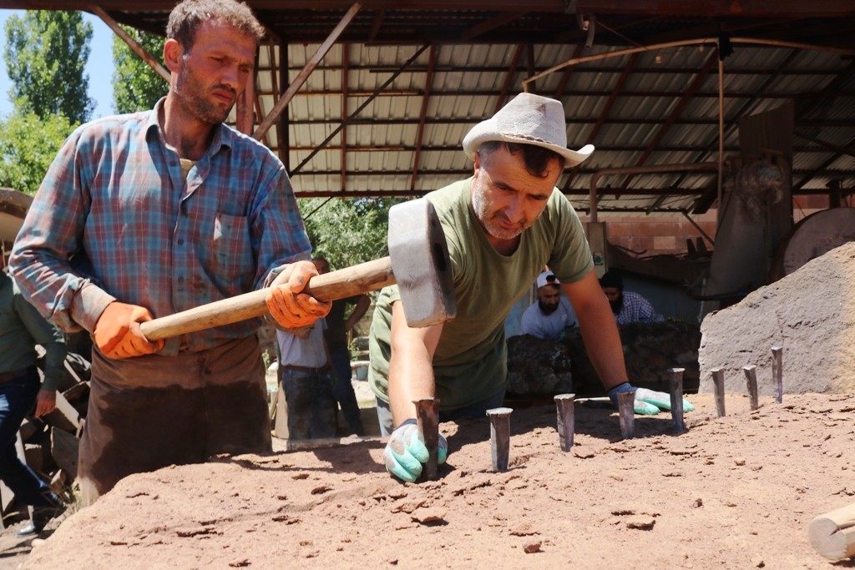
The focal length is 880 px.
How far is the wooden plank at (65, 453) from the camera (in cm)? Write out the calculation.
Edges: (72, 433), (68, 478)
True span ≈ 32.1 cm
Span in the image = √((72 − 68)² + (478 − 433)²) = 45 px
Distance = focal length × true span / span in the image = 880 × 32.1 / 45 = 627.7 cm
